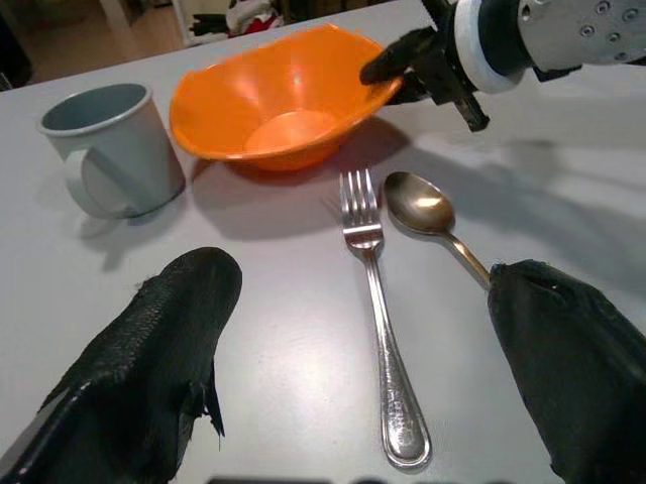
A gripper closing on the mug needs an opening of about 0.076 metres.
